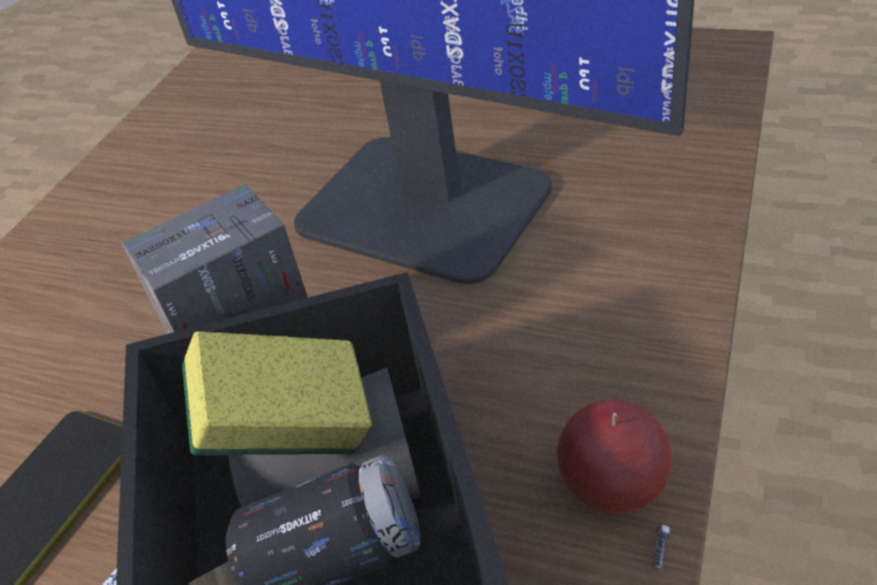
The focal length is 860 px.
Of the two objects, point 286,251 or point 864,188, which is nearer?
point 286,251

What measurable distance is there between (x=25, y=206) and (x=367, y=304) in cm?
214.7

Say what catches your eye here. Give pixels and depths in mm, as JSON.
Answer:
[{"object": "monitor", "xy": [469, 58], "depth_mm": 695}, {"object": "bolt", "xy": [660, 547], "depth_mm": 555}]

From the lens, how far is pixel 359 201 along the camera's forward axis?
0.856 m

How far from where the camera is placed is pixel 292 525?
18.38 inches

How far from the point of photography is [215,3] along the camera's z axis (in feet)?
2.622

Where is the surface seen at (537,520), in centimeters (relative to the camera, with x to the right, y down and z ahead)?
(6.8, 15.6, 58.8)

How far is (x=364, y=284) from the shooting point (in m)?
0.603

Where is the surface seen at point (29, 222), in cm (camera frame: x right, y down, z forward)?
(-43.8, -7.5, 92.0)

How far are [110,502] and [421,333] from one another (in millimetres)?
281

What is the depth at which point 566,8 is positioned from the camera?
0.621 m

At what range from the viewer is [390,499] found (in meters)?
0.464

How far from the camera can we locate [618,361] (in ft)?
2.230

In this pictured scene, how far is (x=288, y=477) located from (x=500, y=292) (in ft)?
0.907

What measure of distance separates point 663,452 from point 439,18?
37.4 cm

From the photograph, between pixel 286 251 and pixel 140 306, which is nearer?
pixel 286 251

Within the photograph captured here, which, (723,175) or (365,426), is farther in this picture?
(723,175)

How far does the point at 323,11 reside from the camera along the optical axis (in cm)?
73.9
